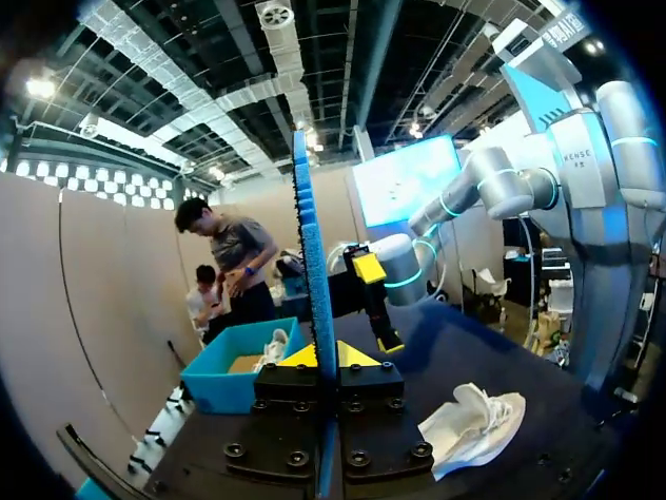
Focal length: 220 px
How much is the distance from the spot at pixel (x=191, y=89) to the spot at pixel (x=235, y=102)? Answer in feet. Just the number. 3.5
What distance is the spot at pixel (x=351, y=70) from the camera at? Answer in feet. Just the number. 12.4
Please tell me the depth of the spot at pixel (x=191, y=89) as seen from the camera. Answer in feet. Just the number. 8.3
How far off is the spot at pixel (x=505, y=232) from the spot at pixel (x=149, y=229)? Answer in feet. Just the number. 12.9
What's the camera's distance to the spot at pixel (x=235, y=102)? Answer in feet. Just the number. 11.4
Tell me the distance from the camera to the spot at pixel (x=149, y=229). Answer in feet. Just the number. 5.3
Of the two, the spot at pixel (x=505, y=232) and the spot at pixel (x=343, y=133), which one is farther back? spot at pixel (x=343, y=133)
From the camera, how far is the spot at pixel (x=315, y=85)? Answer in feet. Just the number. 13.5
